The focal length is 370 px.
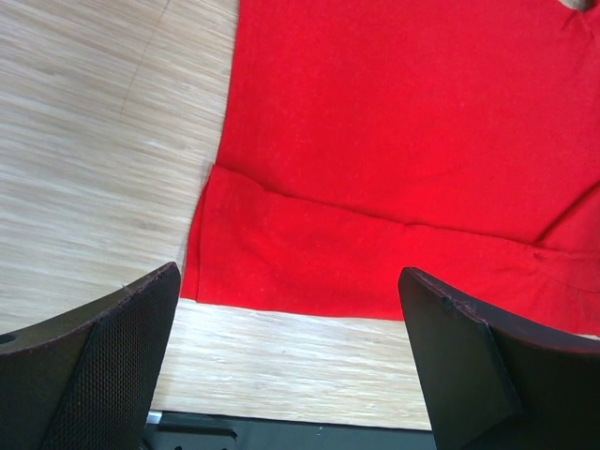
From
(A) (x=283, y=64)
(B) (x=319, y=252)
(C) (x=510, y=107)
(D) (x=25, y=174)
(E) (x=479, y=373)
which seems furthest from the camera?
(C) (x=510, y=107)

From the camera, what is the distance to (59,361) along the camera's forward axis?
0.071 m

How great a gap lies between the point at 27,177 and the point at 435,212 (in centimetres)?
35.5

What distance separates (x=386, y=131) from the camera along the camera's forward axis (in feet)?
1.139

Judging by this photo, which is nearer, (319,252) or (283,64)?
(283,64)

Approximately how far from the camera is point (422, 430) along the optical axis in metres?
0.411

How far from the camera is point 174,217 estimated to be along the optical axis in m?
0.299

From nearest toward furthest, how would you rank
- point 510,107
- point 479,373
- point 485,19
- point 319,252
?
point 479,373 → point 319,252 → point 485,19 → point 510,107

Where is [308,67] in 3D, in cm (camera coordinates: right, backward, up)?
(0.7, -31.5, 13.7)

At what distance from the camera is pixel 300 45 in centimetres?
31.1

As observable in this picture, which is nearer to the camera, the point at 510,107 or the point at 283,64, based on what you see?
the point at 283,64

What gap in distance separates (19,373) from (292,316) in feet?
0.955

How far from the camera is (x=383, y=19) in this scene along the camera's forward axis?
13.02 inches

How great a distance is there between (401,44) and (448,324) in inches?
12.31

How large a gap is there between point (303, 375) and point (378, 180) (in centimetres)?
20.1

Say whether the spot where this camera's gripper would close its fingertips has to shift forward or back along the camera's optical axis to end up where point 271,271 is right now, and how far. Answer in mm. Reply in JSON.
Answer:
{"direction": "forward", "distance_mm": 178}

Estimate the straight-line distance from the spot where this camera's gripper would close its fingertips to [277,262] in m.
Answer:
0.181

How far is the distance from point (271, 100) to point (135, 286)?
0.763 feet

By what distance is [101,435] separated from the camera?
0.087 m

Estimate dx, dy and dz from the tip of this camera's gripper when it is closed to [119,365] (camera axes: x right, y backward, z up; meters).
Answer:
(-0.044, 0.054, -0.018)

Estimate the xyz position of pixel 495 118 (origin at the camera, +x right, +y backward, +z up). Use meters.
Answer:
(0.205, -0.384, 0.114)

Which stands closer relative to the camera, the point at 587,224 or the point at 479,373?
the point at 479,373

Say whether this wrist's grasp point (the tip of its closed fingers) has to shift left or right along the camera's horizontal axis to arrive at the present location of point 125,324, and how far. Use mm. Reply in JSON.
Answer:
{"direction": "left", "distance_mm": 44}

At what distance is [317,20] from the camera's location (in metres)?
0.312

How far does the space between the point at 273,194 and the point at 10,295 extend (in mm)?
212

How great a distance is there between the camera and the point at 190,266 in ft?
0.999

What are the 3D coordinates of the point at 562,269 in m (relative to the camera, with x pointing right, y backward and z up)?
(0.316, -0.441, -0.051)
